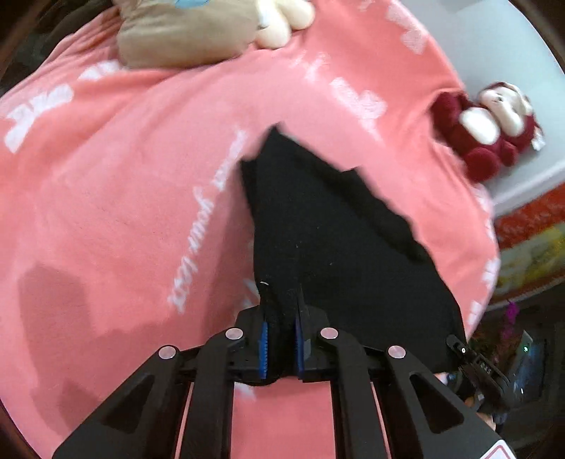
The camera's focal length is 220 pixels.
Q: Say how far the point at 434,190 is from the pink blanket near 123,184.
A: 0.799m
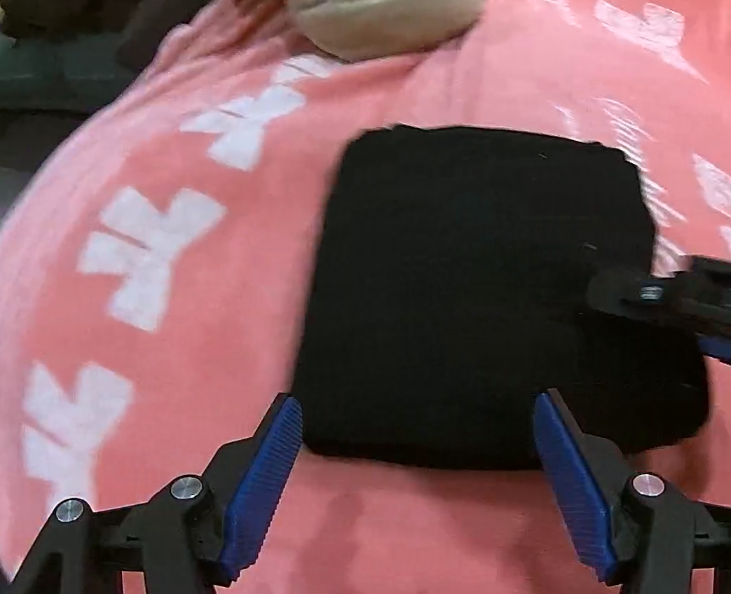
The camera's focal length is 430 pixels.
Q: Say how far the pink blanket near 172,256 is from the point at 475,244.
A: 0.199m
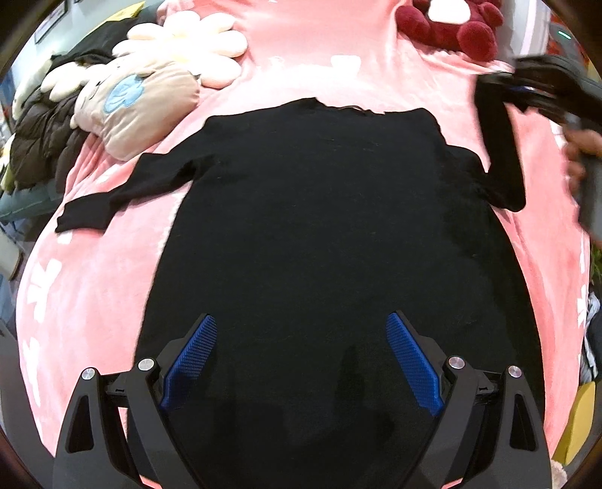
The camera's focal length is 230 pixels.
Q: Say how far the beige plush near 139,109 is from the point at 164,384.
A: 0.533m
